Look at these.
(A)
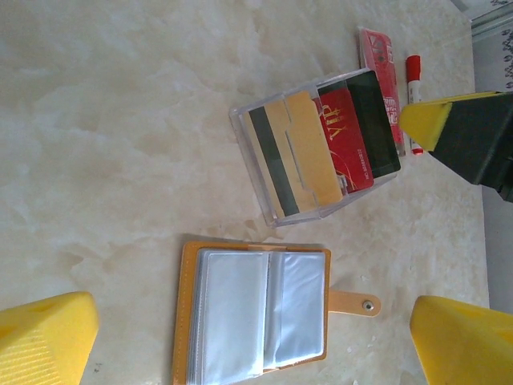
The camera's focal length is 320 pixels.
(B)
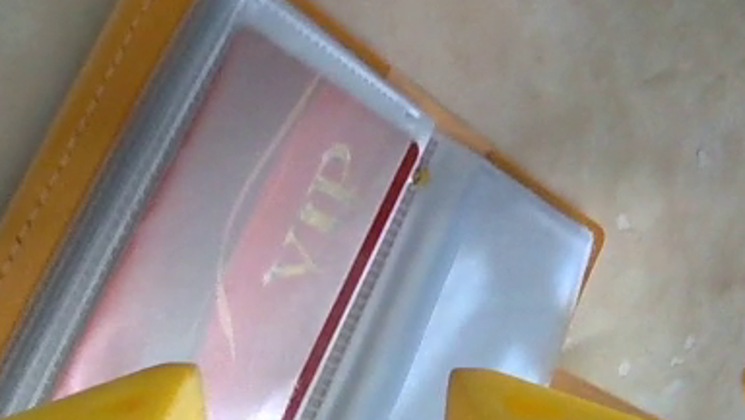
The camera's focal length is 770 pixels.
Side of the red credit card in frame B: left.
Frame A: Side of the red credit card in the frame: right.
